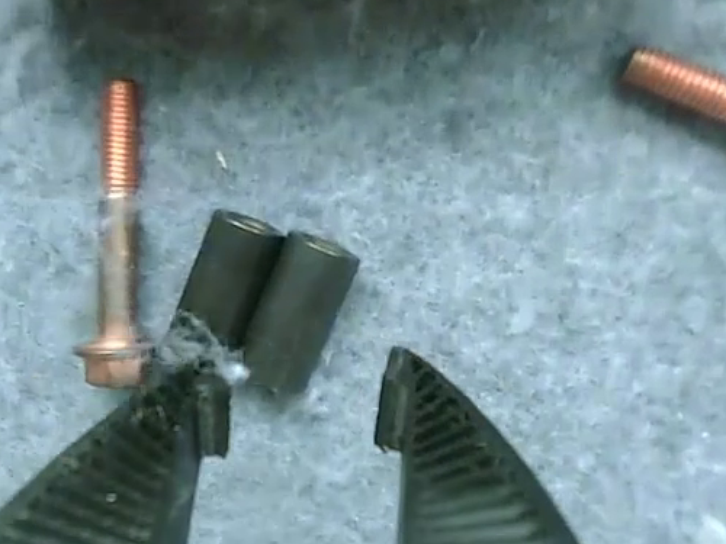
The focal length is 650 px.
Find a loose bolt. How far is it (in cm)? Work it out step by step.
Pixel: (116, 245)
Endpoints: (109, 388), (139, 109)
Apparent size = sqrt((139 - 109)**2 + (388 - 109)**2) = 281 px
Real size ~ 6.8 cm
Distance from the camera = focal length * real size / apparent size = 650 * 6.8 / 281 = 15.7 cm
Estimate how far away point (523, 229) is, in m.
0.145
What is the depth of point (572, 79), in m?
0.142
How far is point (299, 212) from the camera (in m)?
0.157
